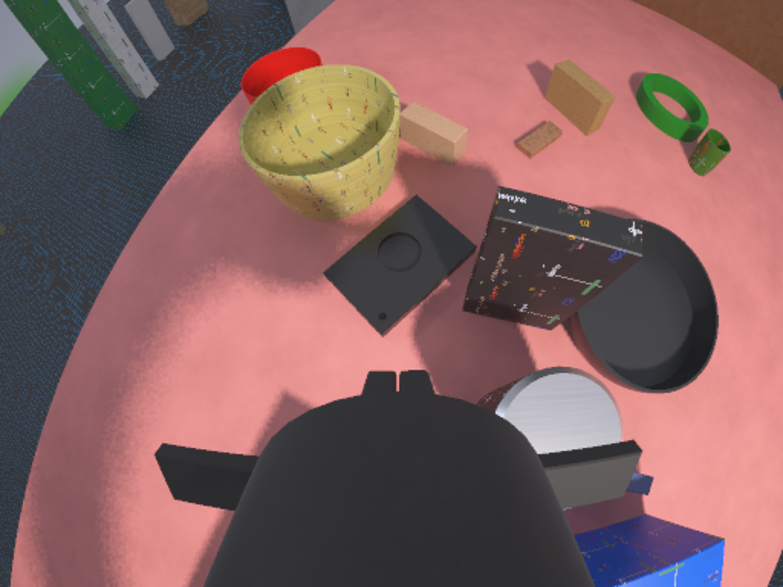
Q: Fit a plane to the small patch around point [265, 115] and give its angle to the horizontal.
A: 85°
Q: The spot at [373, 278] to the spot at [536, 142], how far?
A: 212mm
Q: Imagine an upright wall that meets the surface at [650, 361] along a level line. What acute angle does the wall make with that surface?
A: 90°
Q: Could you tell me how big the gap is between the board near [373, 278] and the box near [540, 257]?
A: 18mm
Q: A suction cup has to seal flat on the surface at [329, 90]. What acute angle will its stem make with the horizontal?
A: 6°
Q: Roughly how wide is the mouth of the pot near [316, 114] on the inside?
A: 130mm
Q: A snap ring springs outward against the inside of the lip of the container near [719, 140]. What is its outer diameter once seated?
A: 31mm
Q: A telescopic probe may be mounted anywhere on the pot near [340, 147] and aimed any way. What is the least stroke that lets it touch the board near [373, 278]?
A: 24mm
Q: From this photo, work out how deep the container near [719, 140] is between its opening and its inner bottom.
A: 46mm
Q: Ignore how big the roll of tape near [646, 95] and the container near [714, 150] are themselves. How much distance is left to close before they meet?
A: 21mm
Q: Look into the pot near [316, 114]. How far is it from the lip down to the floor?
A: 69mm
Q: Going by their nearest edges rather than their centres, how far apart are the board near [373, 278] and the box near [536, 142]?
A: 117mm
